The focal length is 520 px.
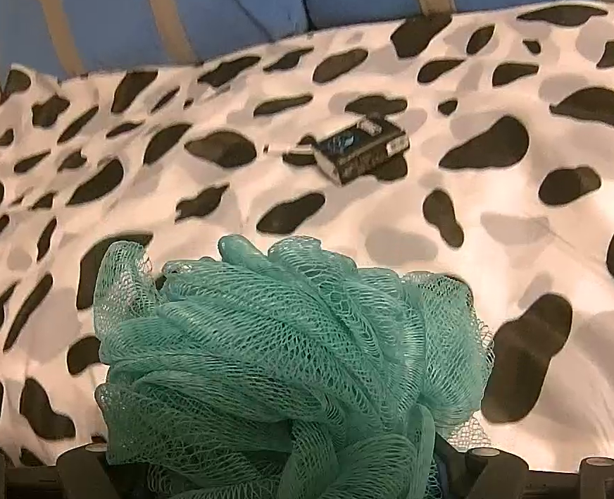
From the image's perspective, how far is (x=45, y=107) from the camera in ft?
2.664

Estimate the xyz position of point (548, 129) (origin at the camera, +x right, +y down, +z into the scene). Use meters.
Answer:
(0.197, -0.101, 0.393)

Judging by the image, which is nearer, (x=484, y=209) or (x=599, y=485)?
(x=599, y=485)

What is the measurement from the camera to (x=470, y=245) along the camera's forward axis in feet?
1.129

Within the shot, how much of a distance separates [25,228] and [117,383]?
59.8 centimetres

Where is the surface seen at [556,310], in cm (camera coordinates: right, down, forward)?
(14.6, 3.3, 28.4)

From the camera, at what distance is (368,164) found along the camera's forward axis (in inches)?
17.58

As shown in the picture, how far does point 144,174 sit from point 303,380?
52.2 cm

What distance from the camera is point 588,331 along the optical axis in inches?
10.49

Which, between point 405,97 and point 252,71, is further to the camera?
point 252,71

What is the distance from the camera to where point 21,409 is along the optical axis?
431 millimetres

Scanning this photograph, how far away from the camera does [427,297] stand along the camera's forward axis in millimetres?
111

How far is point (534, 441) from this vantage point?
0.255 meters

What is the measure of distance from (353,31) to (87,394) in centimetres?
53.6

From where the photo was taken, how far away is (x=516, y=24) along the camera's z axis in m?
0.531

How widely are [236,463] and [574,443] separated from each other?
226 mm

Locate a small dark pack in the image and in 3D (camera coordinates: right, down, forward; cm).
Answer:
[358, 145], at (4.3, -8.9, 44.4)

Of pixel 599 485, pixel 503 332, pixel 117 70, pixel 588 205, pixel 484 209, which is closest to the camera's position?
pixel 599 485

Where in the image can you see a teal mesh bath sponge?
(287,366)
